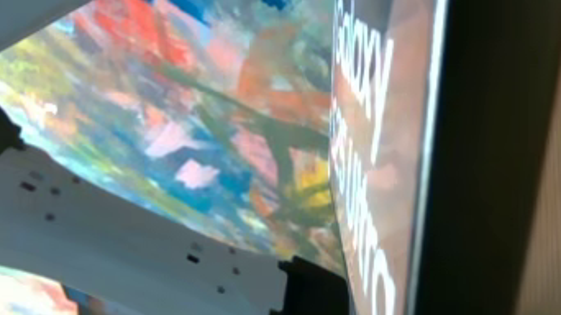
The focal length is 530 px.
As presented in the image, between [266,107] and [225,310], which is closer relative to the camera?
[225,310]

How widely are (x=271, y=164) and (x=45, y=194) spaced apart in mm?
961

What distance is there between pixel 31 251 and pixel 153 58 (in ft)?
2.690

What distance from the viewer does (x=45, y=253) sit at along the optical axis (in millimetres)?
317

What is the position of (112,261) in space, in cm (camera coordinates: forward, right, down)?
(32.5, -9.7, 6.1)

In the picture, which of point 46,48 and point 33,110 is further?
point 33,110

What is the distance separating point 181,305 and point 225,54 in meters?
0.746

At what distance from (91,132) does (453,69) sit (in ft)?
4.668

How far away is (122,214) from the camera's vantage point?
343mm

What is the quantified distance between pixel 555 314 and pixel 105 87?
1076 millimetres

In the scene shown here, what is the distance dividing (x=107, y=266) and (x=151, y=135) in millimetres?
1019

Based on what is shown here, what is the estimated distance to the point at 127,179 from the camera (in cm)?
152.8

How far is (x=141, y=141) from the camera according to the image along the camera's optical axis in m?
1.350

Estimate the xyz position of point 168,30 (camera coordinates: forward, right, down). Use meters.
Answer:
(1.019, -0.201, -0.233)

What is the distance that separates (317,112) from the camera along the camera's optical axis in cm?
107.6

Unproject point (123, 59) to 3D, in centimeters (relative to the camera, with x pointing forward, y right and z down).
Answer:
(112.1, -30.8, -19.5)

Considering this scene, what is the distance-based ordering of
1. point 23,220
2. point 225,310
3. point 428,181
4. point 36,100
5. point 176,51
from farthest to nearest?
point 36,100, point 176,51, point 225,310, point 23,220, point 428,181

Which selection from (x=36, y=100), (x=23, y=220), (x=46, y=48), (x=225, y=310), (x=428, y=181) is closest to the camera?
(x=428, y=181)

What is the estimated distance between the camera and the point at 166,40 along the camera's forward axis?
1041 millimetres

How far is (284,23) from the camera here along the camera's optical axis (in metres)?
0.919

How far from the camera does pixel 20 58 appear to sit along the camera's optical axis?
1.220 m

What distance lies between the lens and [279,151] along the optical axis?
1227mm

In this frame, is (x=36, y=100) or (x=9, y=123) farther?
(x=36, y=100)
